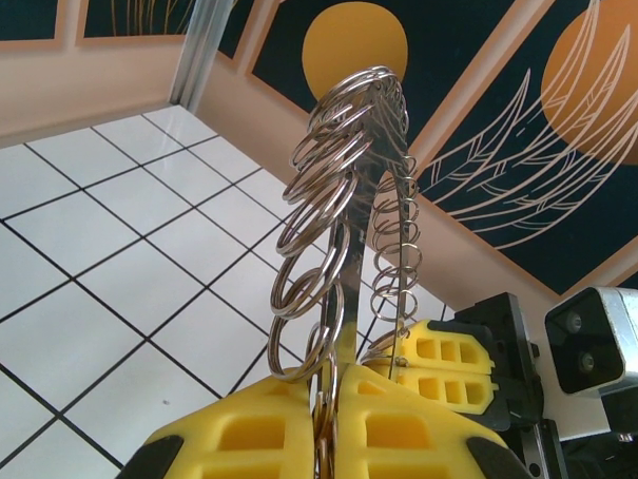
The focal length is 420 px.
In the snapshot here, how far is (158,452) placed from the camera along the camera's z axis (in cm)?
6.0

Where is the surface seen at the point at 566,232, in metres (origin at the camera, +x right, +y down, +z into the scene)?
(0.388, -0.011, 0.648)

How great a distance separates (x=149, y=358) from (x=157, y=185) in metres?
0.270

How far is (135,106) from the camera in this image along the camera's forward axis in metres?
0.710

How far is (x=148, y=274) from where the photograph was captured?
47.3 centimetres

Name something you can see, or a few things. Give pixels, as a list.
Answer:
- hoop (333, 265)

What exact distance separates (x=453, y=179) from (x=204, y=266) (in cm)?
42.1

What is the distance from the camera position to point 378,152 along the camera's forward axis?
98 mm

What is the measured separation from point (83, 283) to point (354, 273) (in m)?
0.424

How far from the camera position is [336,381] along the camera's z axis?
83 mm

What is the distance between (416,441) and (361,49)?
0.677 m

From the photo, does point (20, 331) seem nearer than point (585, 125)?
Yes

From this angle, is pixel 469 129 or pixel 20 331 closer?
pixel 20 331

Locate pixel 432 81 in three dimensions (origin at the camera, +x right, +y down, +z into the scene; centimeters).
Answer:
(17.4, -24.1, 63.5)

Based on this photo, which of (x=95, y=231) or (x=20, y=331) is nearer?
(x=20, y=331)

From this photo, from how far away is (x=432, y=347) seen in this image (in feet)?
0.684

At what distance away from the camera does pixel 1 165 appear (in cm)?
48.0

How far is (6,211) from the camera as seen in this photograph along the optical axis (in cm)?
44.2
